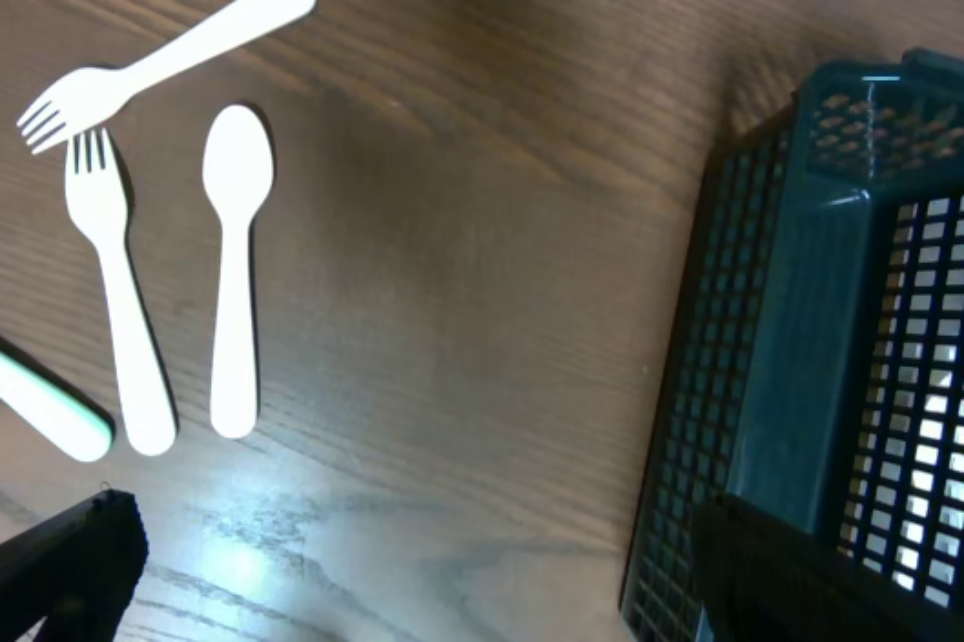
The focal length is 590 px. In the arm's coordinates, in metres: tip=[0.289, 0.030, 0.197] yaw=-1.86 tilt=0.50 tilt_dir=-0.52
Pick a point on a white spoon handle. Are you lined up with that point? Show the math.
White spoon handle: pixel (234, 343)
Spot straight below the gripper: (357, 390)
Offset right in the image: about -0.062 m
Offset up in the image: about 0.024 m
Image right, in the arm's axes = (cos(yaw), sin(yaw)) = (cos(-1.86), sin(-1.86)) = (-0.285, -0.958)
Image up, in the arm's axes = (-sin(yaw), cos(yaw)) = (0.958, -0.285)
Move = offset right * image right + offset up * image up = -0.062 * (-0.285, -0.958) + 0.024 * (0.958, -0.285) = (0.041, 0.053) m
New position = tip + move = (0.289, 0.030) + (0.041, 0.053) = (0.330, 0.083) m
Distance to move = sqrt(0.041^2 + 0.053^2) = 0.067 m
Lined up (within 0.02 m)? 0.067 >= 0.02, so no
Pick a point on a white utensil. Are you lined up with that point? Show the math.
White utensil: pixel (88, 95)
Spot straight below the gripper: (357, 390)
Offset right in the image: about -0.134 m
Offset up in the image: about 0.145 m
Image right, in the arm's axes = (cos(yaw), sin(yaw)) = (cos(-1.86), sin(-1.86)) = (-0.285, -0.958)
Image up, in the arm's axes = (-sin(yaw), cos(yaw)) = (0.958, -0.285)
Move = offset right * image right + offset up * image up = -0.134 * (-0.285, -0.958) + 0.145 * (0.958, -0.285) = (0.177, 0.087) m
New position = tip + move = (0.289, 0.030) + (0.177, 0.087) = (0.466, 0.117) m
Distance to move = sqrt(0.177^2 + 0.087^2) = 0.197 m
Lined up (within 0.02 m)? 0.197 >= 0.02, so no
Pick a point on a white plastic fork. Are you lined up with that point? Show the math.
White plastic fork: pixel (97, 197)
Spot straight below the gripper: (357, 390)
Offset right in the image: about -0.128 m
Offset up in the image: about 0.094 m
Image right, in the arm's axes = (cos(yaw), sin(yaw)) = (cos(-1.86), sin(-1.86)) = (-0.285, -0.958)
Image up, in the arm's axes = (-sin(yaw), cos(yaw)) = (0.958, -0.285)
Move = offset right * image right + offset up * image up = -0.128 * (-0.285, -0.958) + 0.094 * (0.958, -0.285) = (0.127, 0.096) m
New position = tip + move = (0.289, 0.030) + (0.127, 0.096) = (0.416, 0.126) m
Distance to move = sqrt(0.127^2 + 0.096^2) = 0.159 m
Lined up (within 0.02 m)? 0.159 >= 0.02, so no
